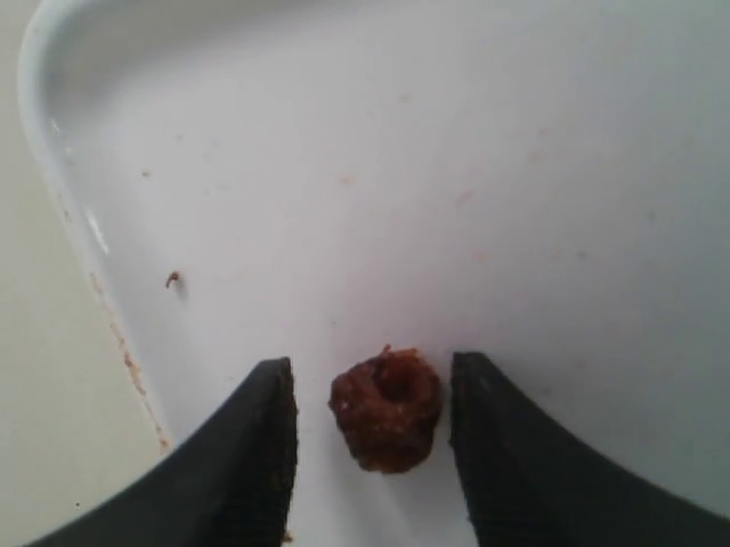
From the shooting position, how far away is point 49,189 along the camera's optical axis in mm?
151

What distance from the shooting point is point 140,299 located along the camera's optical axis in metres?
0.145

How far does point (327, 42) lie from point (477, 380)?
7.1 centimetres

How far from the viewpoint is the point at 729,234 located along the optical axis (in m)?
0.097

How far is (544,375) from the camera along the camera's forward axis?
0.385ft

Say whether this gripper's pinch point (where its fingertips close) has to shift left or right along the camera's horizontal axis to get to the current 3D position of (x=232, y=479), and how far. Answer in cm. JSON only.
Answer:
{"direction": "left", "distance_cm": 1.9}

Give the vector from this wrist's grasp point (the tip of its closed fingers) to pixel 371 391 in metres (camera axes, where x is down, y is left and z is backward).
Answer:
(-0.003, 0.000, 0.007)

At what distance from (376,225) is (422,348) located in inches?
1.17

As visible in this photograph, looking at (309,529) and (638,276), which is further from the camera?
(309,529)

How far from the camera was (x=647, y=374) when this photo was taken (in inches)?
4.32

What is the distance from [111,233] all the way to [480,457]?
10.2cm

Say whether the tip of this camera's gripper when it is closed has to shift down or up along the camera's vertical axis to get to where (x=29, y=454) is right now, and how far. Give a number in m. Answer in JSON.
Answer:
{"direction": "down", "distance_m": 0.040}

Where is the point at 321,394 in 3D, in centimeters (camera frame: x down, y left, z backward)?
(3.7, 1.0, -14.0)

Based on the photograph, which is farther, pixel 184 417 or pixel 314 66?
pixel 184 417

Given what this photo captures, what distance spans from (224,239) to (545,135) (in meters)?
0.076

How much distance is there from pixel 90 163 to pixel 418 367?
9.2 cm

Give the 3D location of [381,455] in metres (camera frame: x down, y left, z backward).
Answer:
(0.041, -0.004, -0.112)

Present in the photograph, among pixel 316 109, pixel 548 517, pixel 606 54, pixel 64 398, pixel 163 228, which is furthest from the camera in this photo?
pixel 64 398

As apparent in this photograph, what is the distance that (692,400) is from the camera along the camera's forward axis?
10.9 centimetres

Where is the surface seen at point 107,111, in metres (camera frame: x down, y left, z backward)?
(-0.032, 0.060, -0.134)

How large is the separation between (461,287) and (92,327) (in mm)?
111

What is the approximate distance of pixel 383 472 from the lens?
0.382 feet

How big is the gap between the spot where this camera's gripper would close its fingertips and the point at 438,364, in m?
0.017

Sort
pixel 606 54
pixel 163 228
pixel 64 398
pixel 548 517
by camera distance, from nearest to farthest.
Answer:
1. pixel 548 517
2. pixel 606 54
3. pixel 163 228
4. pixel 64 398

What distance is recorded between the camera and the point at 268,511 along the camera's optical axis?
3.70 inches

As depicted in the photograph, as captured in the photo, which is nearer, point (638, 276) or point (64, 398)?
point (638, 276)

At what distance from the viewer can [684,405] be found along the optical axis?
0.109 metres
